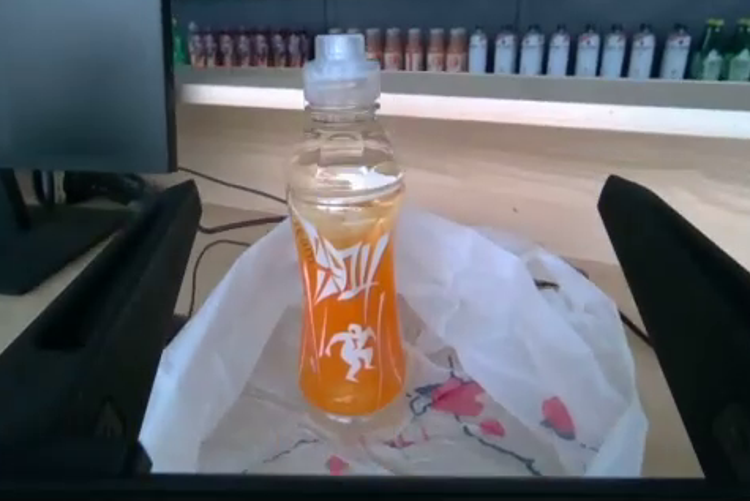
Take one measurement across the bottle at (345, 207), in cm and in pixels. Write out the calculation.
Physical size ≈ 22.4 cm
Opposite edges: (342, 38), (349, 420)
Size in the image = sqrt((349 - 342)^2 + (420 - 38)^2) = 382 px
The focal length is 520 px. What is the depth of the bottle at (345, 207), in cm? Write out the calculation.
Depth = focal length * physical size / size in the image = 520 * 22.4 / 382 = 30.5 cm
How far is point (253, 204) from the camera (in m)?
0.647
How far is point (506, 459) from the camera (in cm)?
31.1
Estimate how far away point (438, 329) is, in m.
0.386
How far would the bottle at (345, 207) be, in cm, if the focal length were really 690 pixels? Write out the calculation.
Depth = focal length * physical size / size in the image = 690 * 22.4 / 382 = 40.5 cm
